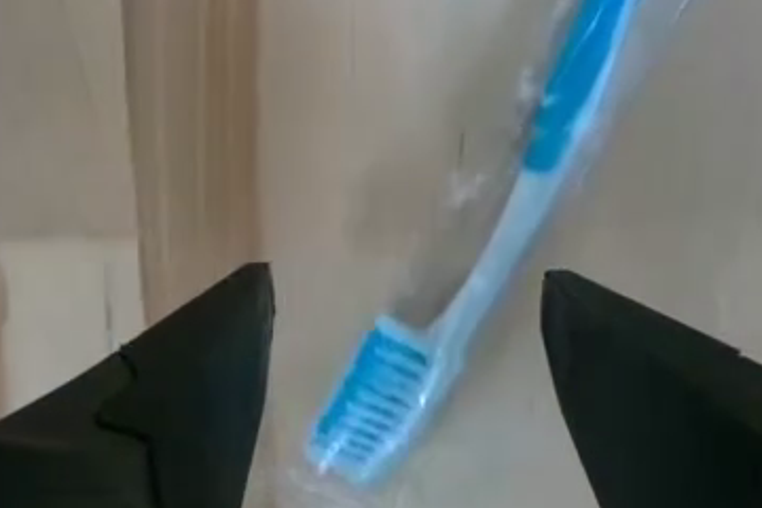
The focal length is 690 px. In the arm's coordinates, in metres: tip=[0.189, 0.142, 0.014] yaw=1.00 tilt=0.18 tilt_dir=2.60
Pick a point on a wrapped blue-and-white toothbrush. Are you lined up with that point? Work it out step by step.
Wrapped blue-and-white toothbrush: pixel (595, 43)
Where the gripper would land: (404, 269)
Error right in the picture ≈ 0.030 m
Error up in the picture ≈ 0.040 m
Picture right, in the arm's axes = (cos(yaw), sin(yaw)) = (cos(1.00), sin(1.00)) = (0.540, 0.841)
Picture up, in the arm's axes = (-sin(yaw), cos(yaw)) = (-0.841, 0.540)
Move = error right * picture right + error up * picture up = 0.030 * (0.540, 0.841) + 0.040 * (-0.841, 0.540) = (-0.017, 0.047) m
Goal = tip + move = (0.189, 0.142) + (-0.017, 0.047) = (0.172, 0.189) m
Length of the move = sqrt((-0.017)^2 + 0.047^2) = 0.050 m
Lined up (within 0.02 m)? 0.050 >= 0.02, so no
